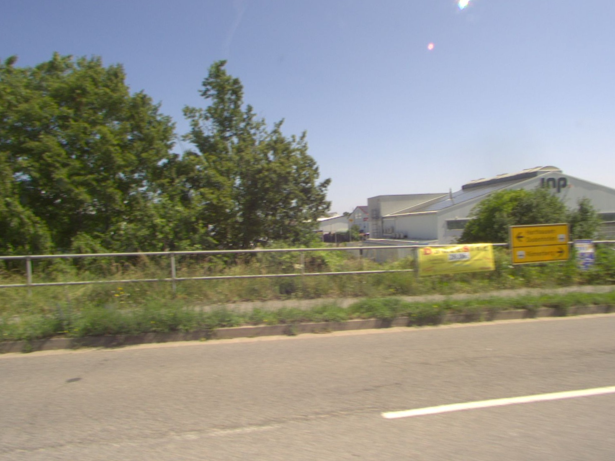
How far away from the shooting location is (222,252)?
1179 cm

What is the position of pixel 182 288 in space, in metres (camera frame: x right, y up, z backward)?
(-2.86, -1.29, -9.47)

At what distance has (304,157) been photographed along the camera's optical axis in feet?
46.2

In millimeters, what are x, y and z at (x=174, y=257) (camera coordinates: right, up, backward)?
(-3238, -648, -10104)

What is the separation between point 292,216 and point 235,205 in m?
3.89

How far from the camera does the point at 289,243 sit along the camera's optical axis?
1388 cm

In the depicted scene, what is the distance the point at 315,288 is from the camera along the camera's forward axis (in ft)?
32.6

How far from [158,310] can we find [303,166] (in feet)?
23.8

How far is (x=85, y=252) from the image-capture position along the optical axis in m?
11.2

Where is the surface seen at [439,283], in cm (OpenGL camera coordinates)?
(342, -130, -1050)

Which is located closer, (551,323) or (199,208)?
(551,323)

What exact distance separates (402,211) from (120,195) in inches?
2200

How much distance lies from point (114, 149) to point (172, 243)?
3242 millimetres

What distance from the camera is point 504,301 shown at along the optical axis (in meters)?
7.93

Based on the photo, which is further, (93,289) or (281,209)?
(281,209)

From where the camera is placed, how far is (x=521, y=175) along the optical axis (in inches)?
2038

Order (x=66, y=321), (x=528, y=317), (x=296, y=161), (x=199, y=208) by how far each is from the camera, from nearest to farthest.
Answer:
(x=66, y=321), (x=528, y=317), (x=199, y=208), (x=296, y=161)

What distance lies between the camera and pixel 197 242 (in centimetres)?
1092

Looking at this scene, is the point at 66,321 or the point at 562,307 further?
the point at 562,307

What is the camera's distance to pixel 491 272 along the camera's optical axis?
11.0 metres

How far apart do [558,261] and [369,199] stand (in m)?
58.2

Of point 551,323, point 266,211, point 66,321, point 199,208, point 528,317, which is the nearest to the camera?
point 66,321

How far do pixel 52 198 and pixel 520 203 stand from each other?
24.5 meters
